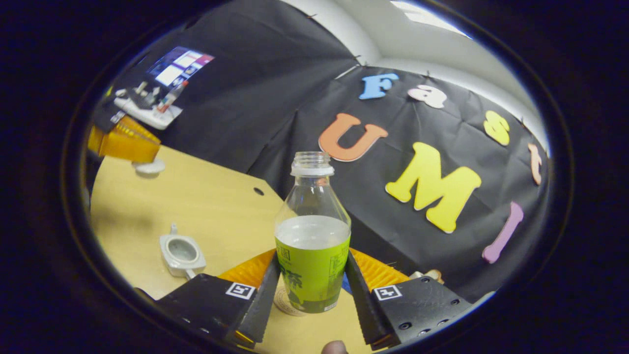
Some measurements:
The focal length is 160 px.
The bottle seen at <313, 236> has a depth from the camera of 10.1 centimetres.
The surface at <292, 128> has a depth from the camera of 102.8 centimetres.
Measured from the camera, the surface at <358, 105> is 91.0 centimetres away.
